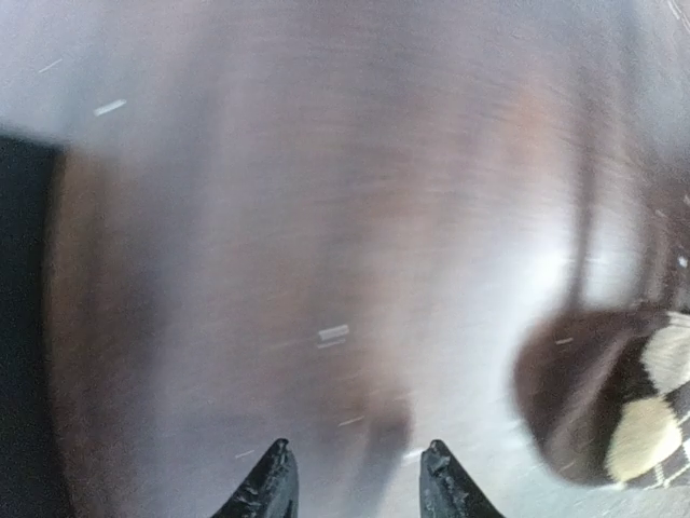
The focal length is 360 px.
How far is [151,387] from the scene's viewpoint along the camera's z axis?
111 millimetres

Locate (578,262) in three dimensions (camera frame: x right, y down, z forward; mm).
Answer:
(70, -2, 99)

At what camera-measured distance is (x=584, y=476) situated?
10.3 centimetres

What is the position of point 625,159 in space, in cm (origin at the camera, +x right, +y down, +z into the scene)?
(9.1, -3.7, 9.5)

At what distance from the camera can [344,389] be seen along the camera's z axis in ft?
0.349

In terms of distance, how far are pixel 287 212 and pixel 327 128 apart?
27 mm

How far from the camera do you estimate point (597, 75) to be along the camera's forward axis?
93mm

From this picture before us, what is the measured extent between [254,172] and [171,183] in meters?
0.029

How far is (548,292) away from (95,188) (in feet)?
0.519

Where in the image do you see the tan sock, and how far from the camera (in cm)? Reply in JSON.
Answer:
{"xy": [647, 416], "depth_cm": 9.7}

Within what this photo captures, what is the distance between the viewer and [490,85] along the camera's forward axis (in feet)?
0.316

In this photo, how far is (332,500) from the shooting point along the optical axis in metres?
0.110

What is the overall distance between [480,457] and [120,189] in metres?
0.153

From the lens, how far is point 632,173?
3.73 inches

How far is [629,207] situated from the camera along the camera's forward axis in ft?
0.314
